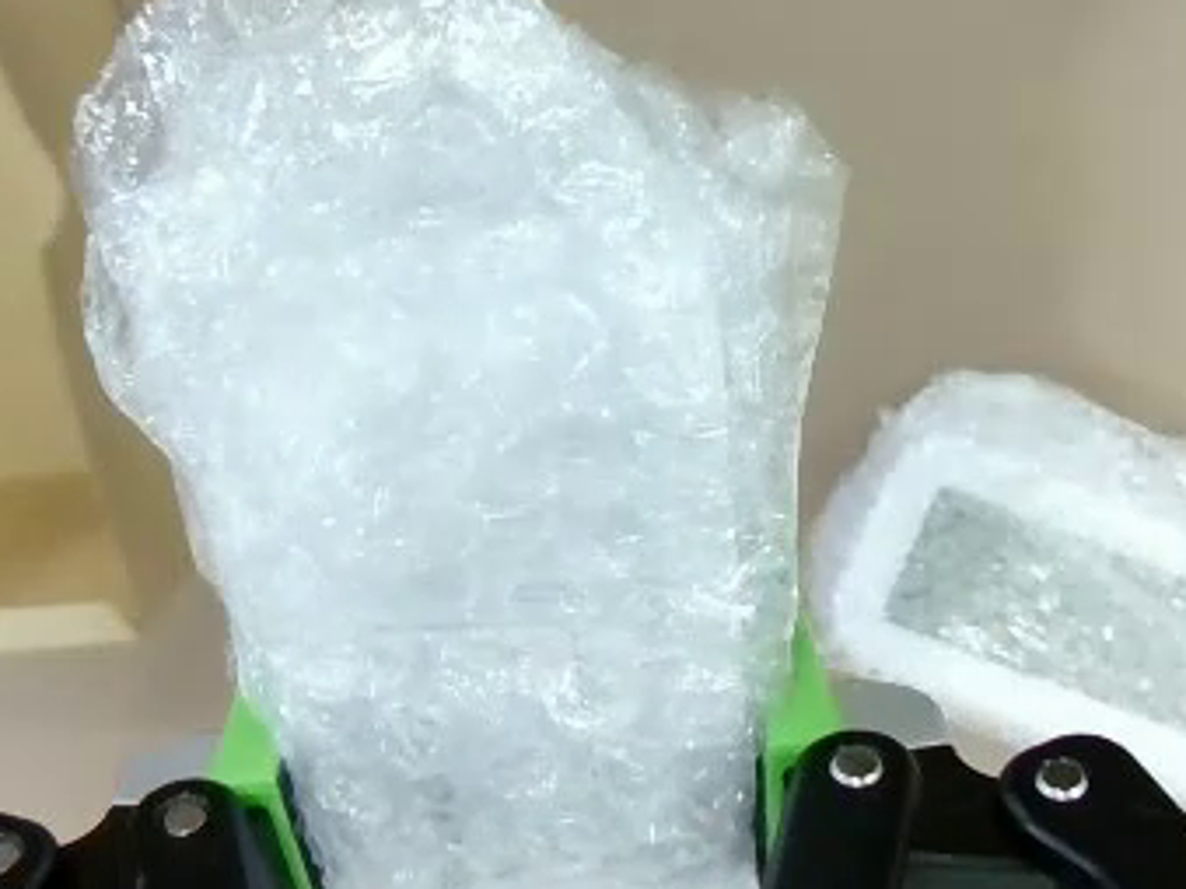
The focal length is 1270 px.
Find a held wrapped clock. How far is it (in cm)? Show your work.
Location: (453, 463)
Opposite edges: (138, 424), (795, 505)
Span in the image = sqrt((795 - 138)^2 + (505 - 424)^2) = 662 px
Physical span ≈ 5.9 cm
Distance = focal length * physical span / span in the image = 1270 * 5.9 / 662 = 11.3 cm
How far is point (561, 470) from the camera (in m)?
0.106
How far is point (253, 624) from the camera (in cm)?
11.3
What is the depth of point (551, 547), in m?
0.109
